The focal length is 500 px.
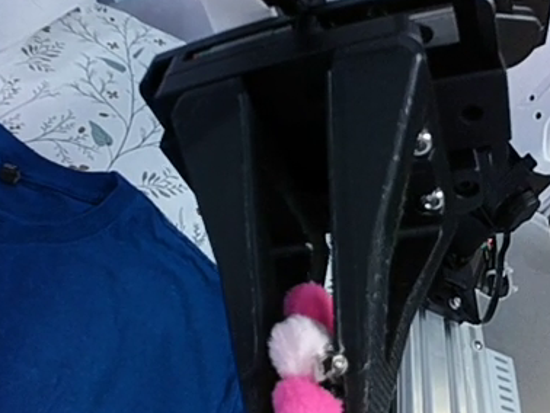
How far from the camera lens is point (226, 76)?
0.387 ft

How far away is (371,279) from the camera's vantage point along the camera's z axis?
88 mm

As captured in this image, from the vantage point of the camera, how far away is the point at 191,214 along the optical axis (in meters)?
0.39

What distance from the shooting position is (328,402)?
0.259 ft

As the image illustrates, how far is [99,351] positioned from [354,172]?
0.24 metres

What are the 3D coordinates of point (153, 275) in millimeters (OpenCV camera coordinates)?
(-82, 46, 326)

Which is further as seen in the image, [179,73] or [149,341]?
[149,341]

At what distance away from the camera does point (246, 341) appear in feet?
0.31

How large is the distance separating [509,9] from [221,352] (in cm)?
25.8

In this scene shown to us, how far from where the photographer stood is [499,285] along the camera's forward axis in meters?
0.48

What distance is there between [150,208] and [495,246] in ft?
1.26

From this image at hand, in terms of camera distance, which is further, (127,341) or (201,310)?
(201,310)

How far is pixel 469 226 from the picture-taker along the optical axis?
0.46 meters

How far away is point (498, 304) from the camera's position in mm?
485

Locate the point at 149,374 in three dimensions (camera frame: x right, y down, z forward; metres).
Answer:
(-0.076, 0.100, 0.280)

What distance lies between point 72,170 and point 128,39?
225 mm

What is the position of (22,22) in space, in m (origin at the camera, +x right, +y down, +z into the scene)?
(-0.228, -0.161, 0.384)

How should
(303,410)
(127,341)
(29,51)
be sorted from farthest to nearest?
(29,51), (127,341), (303,410)

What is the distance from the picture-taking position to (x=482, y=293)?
476 mm

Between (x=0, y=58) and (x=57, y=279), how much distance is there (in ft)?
0.76

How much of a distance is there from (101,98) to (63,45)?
0.285 ft

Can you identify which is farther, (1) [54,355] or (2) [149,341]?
(2) [149,341]

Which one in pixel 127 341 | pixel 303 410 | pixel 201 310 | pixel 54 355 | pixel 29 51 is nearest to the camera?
pixel 303 410
